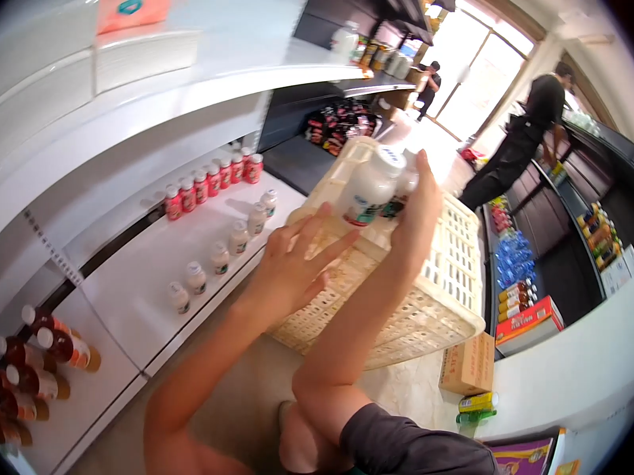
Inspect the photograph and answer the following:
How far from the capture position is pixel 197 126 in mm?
640

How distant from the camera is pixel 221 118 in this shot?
2.301 ft

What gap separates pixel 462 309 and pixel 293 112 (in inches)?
43.19

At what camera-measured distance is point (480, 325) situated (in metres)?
0.342

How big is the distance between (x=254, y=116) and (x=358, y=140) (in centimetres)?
48.6

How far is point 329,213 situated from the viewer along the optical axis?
325mm

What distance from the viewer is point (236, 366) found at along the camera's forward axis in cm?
70.2

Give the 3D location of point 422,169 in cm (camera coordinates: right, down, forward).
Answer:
(13.0, -8.2, 27.1)

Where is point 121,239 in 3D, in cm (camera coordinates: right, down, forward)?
(-63.6, 1.0, 60.8)

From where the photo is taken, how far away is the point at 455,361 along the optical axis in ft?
2.820

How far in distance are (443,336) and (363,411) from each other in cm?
24.3

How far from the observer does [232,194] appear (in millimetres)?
895

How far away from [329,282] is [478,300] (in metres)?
0.296

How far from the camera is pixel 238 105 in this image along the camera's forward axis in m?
0.709

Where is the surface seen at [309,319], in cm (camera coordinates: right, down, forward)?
(-1.7, 19.6, 56.4)

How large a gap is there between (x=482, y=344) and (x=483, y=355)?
0.192 feet

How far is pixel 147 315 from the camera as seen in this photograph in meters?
0.528

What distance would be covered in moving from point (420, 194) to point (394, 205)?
0.213 feet
